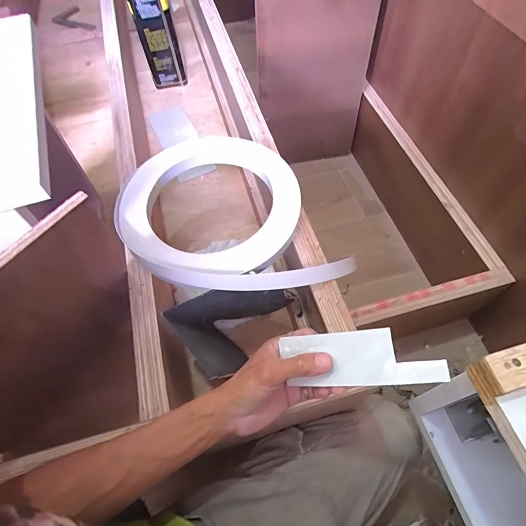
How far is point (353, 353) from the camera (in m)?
0.32
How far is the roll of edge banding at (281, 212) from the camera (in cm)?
51.5
